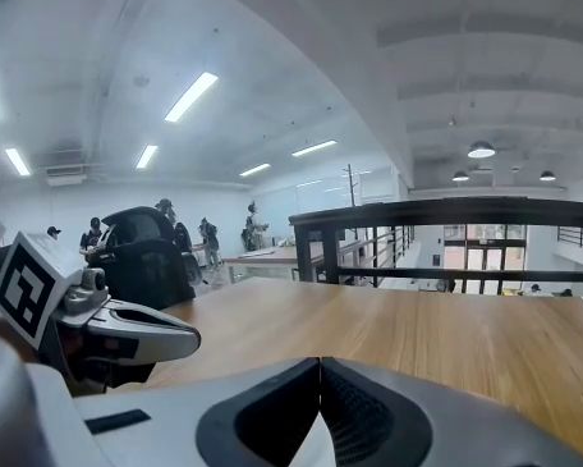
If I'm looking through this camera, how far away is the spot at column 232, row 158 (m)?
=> About 6.771 m.
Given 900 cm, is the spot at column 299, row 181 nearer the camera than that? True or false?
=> true
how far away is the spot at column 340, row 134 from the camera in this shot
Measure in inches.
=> That's 214.3 in.
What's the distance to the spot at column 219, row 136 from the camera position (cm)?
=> Around 523.6 cm.
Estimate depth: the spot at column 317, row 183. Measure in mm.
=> Depth: 6248 mm.
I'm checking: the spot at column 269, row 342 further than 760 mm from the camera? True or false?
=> false
